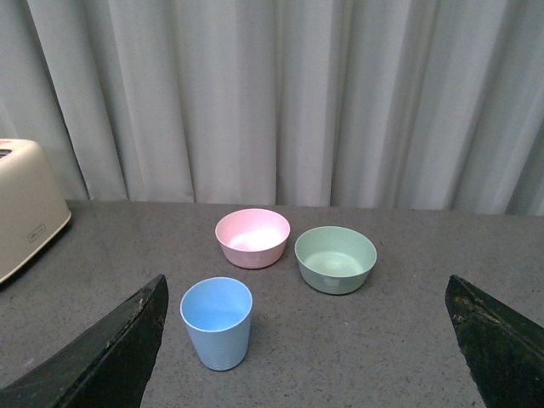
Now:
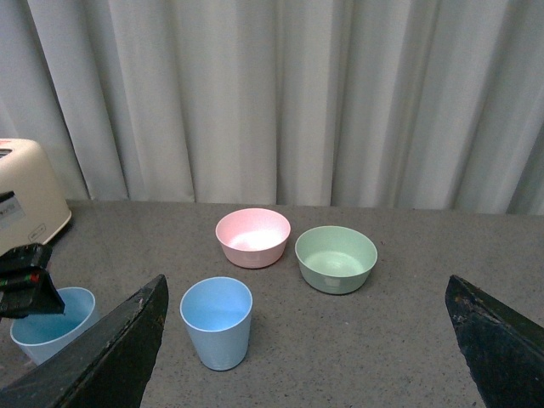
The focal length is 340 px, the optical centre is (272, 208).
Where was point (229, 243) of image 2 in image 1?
[229, 243]
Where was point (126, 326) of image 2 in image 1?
on the gripper
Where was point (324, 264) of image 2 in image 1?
[323, 265]
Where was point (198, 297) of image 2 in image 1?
[198, 297]
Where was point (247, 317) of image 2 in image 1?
[247, 317]
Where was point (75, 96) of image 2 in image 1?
[74, 96]
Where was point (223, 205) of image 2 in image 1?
[222, 205]
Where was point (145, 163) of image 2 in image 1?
[145, 164]
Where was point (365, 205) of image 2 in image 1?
[365, 205]
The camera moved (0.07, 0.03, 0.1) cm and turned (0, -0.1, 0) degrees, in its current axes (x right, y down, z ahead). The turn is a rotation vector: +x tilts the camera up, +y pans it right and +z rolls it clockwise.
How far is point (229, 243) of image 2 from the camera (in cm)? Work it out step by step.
Same point in image 1: (229, 243)
Lens distortion: small
With the camera's turn undone = (229, 243) rotated by (0, 0.1, 0) degrees = (230, 243)
Disparity in x = 230 - 229 = 1 px, too small to triangulate
Depth by eye ≈ 56.9 cm
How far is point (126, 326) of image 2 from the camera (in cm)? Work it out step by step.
Same point in image 1: it moves with the camera, so can't triangulate
Depth by eye ≈ 7.5 cm
